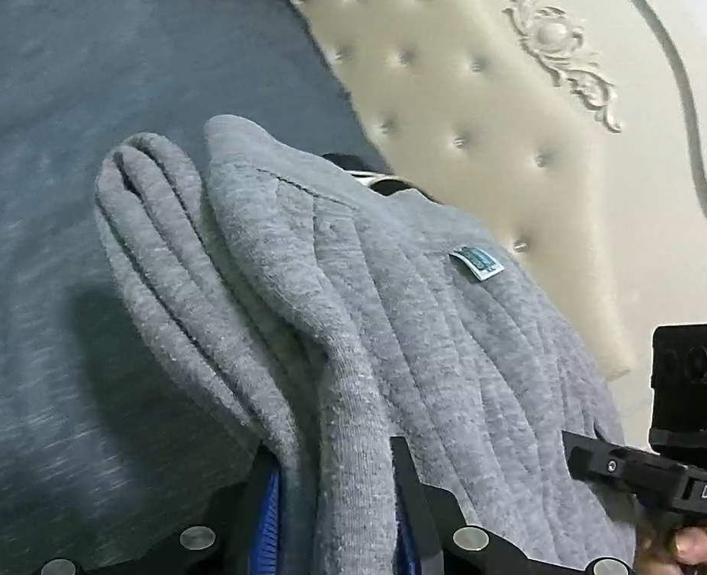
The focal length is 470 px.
Query: How far is point <217, 75> from me, looking through this camera (mm)?
Result: 556
Query: How far is the grey sweater at <407, 322> from me, looking through this camera (mm)?
Result: 129
Query: How far is point <591, 455> from me, looking through this camera (mm)?
Result: 174
Query: How far is point <72, 313> from me, looking through this camera (mm)?
Result: 262
